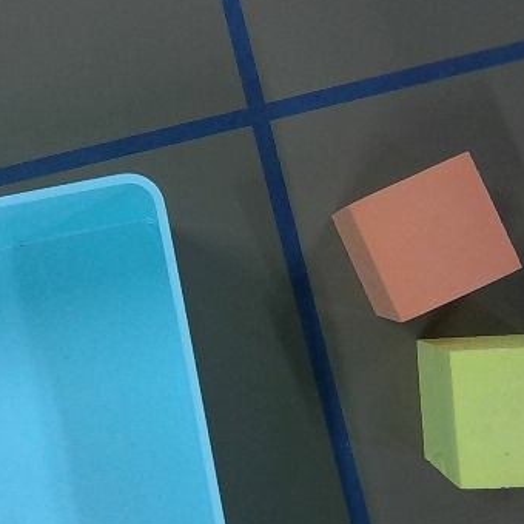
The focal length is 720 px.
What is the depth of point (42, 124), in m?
0.401
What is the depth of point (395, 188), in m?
0.340
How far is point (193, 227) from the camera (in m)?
0.398
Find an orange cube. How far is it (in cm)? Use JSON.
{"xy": [424, 239], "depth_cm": 33.8}
